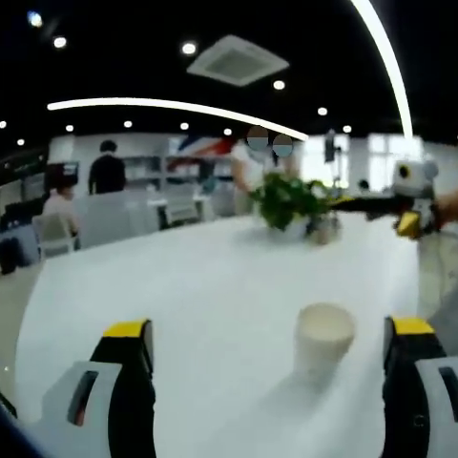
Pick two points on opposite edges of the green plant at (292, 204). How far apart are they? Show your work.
True span ≈ 33.9 cm
Opposite edges: (251, 196), (327, 211)
Span in the image = √((327 - 251)² + (211 - 196)²) = 77 px
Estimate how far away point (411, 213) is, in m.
0.24
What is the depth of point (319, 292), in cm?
47.9
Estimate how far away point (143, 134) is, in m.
4.15
